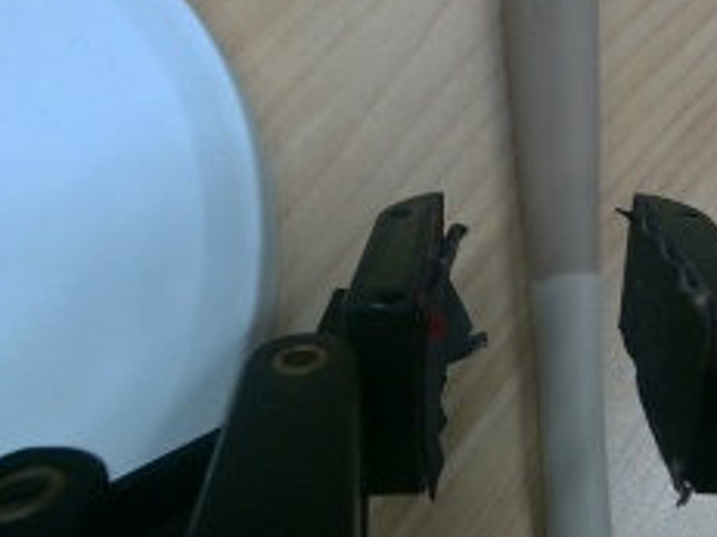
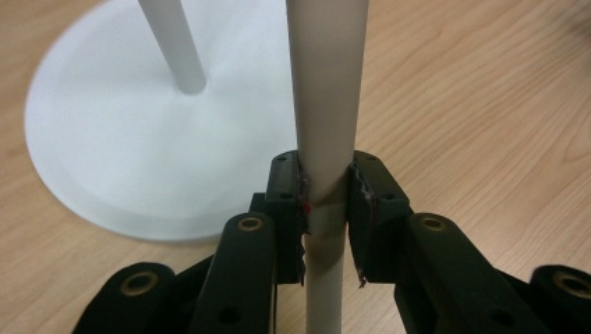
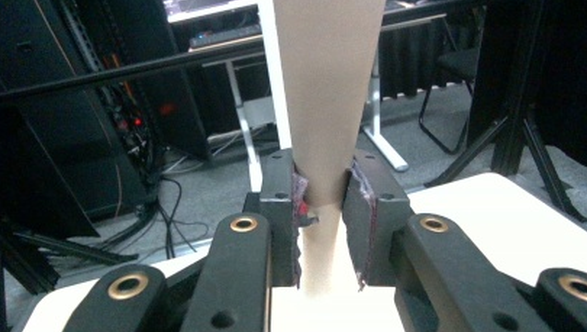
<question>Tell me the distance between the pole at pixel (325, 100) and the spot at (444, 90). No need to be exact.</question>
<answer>The 3D distance between the pole at pixel (325, 100) and the spot at (444, 90) comes to 103 inches.</answer>
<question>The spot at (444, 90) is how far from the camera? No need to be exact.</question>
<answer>The depth of the spot at (444, 90) is 93 inches.</answer>
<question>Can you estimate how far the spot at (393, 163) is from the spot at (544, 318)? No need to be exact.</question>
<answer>A string stretched from the spot at (544, 318) to the spot at (393, 163) would measure 65 inches.</answer>
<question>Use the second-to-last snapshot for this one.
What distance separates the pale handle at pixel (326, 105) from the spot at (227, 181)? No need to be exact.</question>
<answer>The distance separating the pale handle at pixel (326, 105) and the spot at (227, 181) is roughly 5 inches.</answer>
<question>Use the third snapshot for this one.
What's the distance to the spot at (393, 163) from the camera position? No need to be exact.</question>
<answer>As far as I can tell, the spot at (393, 163) is 65 inches from the camera.</answer>
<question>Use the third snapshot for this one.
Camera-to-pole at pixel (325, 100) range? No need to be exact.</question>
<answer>The distance from the camera to the pole at pixel (325, 100) is 3 inches.</answer>
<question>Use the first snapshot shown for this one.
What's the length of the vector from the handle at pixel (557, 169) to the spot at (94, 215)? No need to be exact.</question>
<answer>The straight-line distance between the handle at pixel (557, 169) and the spot at (94, 215) is 4 inches.</answer>
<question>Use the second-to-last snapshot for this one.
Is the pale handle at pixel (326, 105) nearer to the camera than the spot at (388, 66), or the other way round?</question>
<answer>Of the spot at (388, 66) and the pale handle at pixel (326, 105), the camera is closer to the pale handle at pixel (326, 105).</answer>
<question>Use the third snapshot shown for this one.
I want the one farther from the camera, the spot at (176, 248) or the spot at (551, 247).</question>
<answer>Between the spot at (176, 248) and the spot at (551, 247), the one lying at greater depth is the spot at (176, 248).</answer>
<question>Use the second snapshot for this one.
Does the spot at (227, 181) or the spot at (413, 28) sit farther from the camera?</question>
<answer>Of the spot at (227, 181) and the spot at (413, 28), the one farther from the camera is the spot at (413, 28).</answer>
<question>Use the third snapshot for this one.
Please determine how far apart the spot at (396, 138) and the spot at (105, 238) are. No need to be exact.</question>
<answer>The spot at (396, 138) and the spot at (105, 238) are 64 inches apart.</answer>
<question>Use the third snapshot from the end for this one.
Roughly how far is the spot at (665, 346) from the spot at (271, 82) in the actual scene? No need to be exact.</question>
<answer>The distance separating the spot at (665, 346) and the spot at (271, 82) is roughly 5 inches.</answer>
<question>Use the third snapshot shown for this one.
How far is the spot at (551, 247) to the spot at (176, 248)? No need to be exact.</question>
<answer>Measured in 3D, the distance from the spot at (551, 247) to the spot at (176, 248) is 50 inches.</answer>
